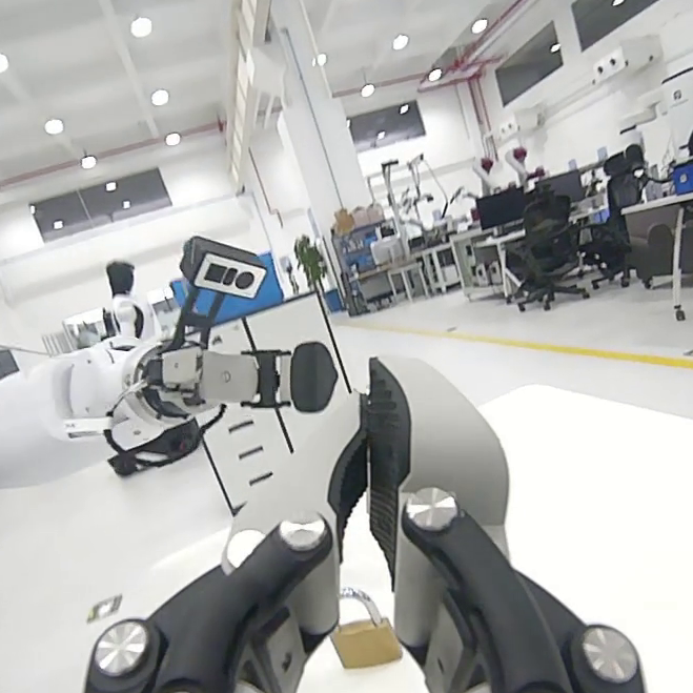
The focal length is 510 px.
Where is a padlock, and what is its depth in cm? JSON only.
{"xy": [370, 641], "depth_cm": 35.4}
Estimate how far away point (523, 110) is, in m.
6.516
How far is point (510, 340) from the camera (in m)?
3.860
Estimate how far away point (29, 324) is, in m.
5.988
